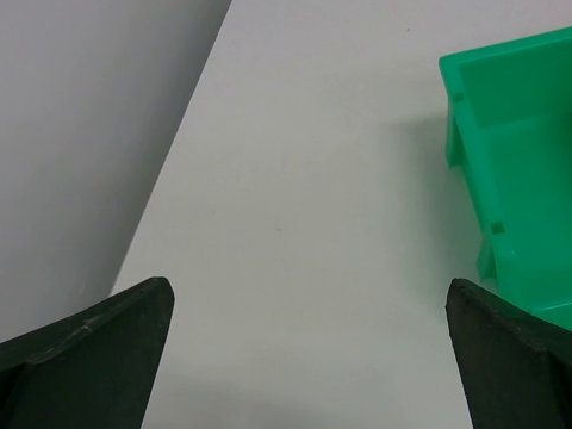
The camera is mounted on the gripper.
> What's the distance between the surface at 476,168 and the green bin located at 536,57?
9.6 centimetres
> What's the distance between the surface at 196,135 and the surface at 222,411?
24.3 centimetres
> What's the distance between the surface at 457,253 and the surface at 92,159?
35.7 centimetres
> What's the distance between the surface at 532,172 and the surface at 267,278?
20.6 centimetres
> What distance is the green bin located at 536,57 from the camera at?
28.4 centimetres
